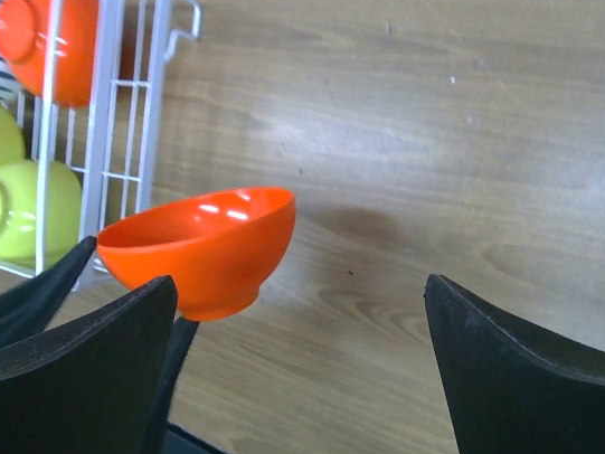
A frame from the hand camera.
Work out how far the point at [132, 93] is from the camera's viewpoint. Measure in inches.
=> About 17.8 in
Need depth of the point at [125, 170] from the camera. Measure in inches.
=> About 18.1 in
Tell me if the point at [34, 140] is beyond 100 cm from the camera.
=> No
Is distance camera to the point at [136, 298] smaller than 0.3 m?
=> Yes
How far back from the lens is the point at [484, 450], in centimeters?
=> About 9.6 cm
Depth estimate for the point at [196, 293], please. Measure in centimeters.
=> About 20.9 cm
